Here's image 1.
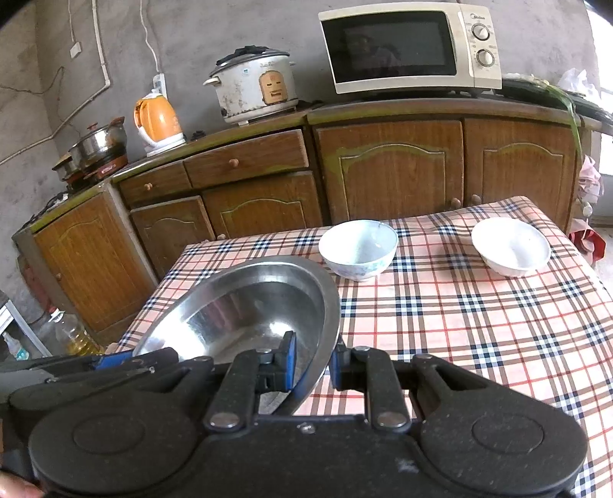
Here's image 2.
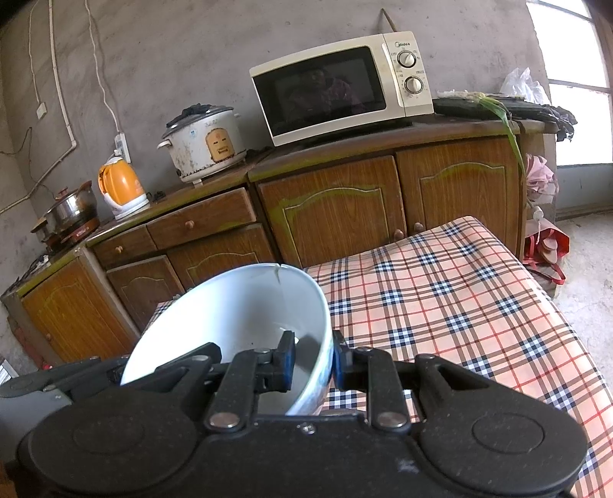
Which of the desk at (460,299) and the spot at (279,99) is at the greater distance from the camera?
The farther one is the spot at (279,99).
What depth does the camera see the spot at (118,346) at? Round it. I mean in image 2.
I'd estimate 1.04 metres.
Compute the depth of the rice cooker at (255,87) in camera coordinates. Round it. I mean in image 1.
Maybe 0.74 metres.
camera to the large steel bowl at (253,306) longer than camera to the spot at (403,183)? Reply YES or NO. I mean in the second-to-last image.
NO
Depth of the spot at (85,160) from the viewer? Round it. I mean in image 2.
About 1.17 metres from the camera.
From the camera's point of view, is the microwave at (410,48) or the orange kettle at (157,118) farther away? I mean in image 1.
Farther: the orange kettle
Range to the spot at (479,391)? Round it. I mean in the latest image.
It's roughly 0.06 metres from the lens.
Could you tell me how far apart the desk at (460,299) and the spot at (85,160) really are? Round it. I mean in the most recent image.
About 1.80 metres, straight-line.
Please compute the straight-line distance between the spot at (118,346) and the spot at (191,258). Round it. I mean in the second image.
Straight line: 0.63 metres.
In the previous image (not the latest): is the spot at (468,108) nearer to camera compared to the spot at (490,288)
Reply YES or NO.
NO
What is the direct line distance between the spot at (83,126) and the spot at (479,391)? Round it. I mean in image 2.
About 1.81 metres.
